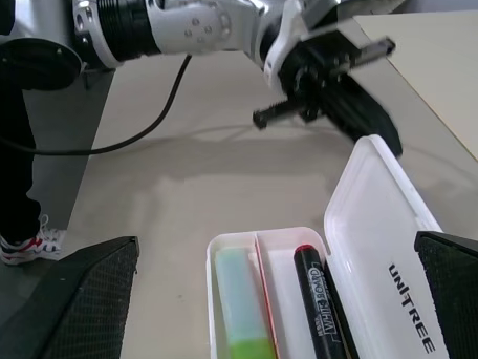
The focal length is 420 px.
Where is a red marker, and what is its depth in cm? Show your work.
Position in the image: (327, 339)
Endpoints: (313, 341), (339, 335)
Span in pixels = √((339 − 313)² + (341 − 335)²) = 27 px
True span ≈ 1.7 cm
Depth = focal length × true span ÷ span in pixels = 420 × 1.7 ÷ 27 = 26.4 cm
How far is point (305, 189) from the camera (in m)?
0.377
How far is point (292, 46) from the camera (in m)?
0.294
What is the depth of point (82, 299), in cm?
7.0
